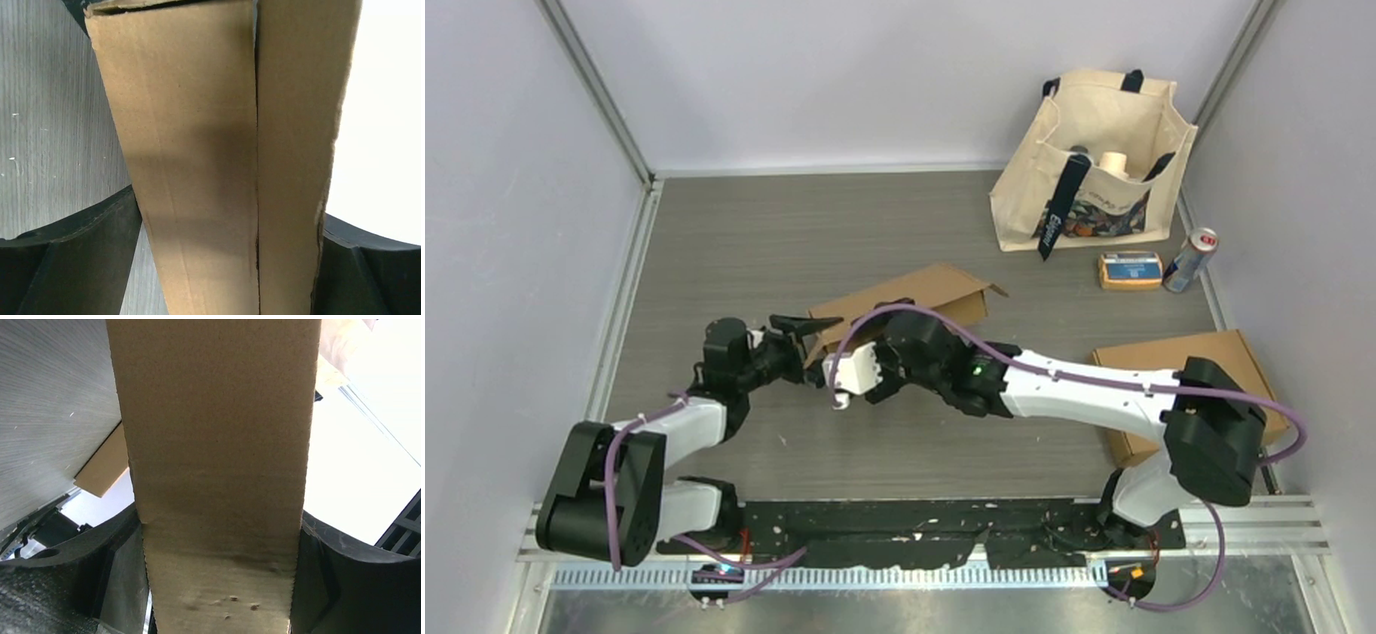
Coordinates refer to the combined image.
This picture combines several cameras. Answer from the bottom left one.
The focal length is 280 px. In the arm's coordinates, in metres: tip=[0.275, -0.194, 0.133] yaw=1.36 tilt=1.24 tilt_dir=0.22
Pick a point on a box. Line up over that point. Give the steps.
Box: pixel (215, 435)
Spot straight below the gripper: (4, 339)
Offset right in the image ~ 0.037 m
Offset up in the image ~ 0.055 m (measured parallel to the ground, though from here the point appears below the landing spot)
Image right, in the arm's axes = (cos(yaw), sin(yaw)) = (cos(1.36), sin(1.36)) = (0.209, 0.978)
Image up, in the arm's axes = (-sin(yaw), cos(yaw)) = (-0.978, 0.209)
Move = offset right * image right + offset up * image up = 0.037 * (0.209, 0.978) + 0.055 * (-0.978, 0.209) = (-0.046, 0.048) m
Goal = tip + move = (0.275, -0.194) + (-0.046, 0.048) = (0.229, -0.146) m
Distance to move = sqrt((-0.046)**2 + 0.048**2) = 0.066 m
Already lined up (within 0.02 m)? 0.066 >= 0.02, so no
